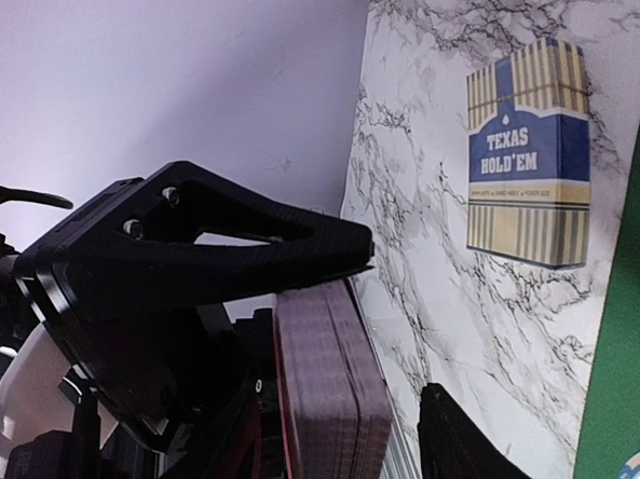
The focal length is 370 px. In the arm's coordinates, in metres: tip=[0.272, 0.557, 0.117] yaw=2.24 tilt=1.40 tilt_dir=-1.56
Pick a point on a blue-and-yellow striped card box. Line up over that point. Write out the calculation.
Blue-and-yellow striped card box: at (529, 193)
Going straight down, the gripper lands at: (591, 358)
Gap right in the image ≈ -0.011 m
Gap up in the image ≈ 0.068 m
Image right, in the arm's axes = (cos(yaw), sin(yaw)) = (cos(2.24), sin(2.24)) = (-0.620, 0.784)
Image up, in the arm's axes = (-sin(yaw), cos(yaw)) = (-0.784, -0.620)
Move = gap right * image right + gap up * image up = -0.011 * (-0.620, 0.784) + 0.068 * (-0.784, -0.620) = (-0.046, -0.051) m
New position = tip + move = (0.272, 0.557) + (-0.046, -0.051) = (0.226, 0.506) m
Distance to move = sqrt((-0.046)^2 + (-0.051)^2) = 0.069 m
Lined up before moving (within 0.02 m)? 0.069 >= 0.02, so no
